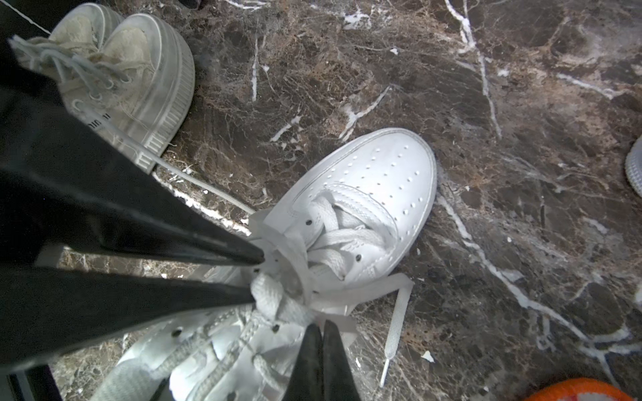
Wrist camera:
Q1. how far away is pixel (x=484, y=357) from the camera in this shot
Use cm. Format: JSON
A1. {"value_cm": 16}

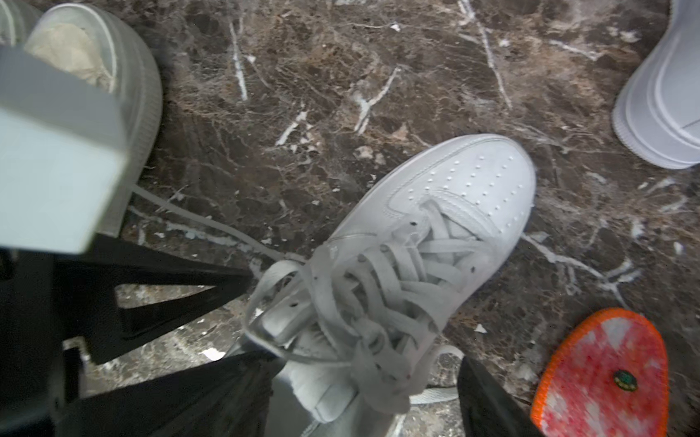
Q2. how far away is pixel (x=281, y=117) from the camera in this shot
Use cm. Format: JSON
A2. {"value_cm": 26}

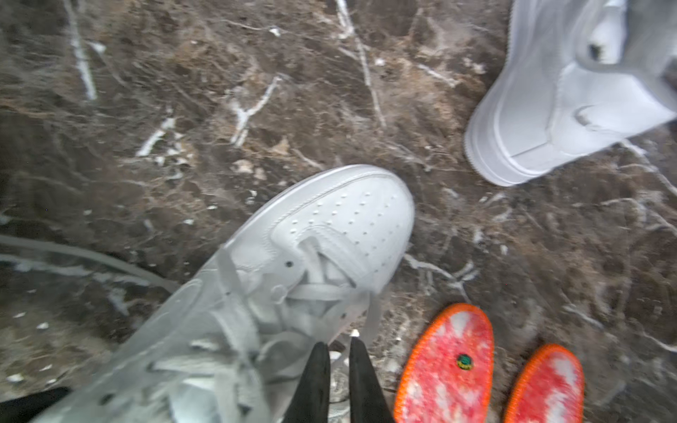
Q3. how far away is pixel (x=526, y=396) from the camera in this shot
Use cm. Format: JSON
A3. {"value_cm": 21}

